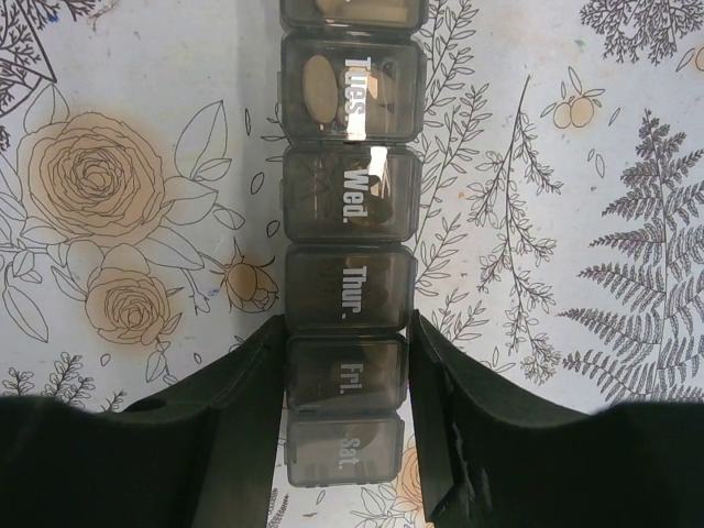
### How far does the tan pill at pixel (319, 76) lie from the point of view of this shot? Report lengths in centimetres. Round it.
11

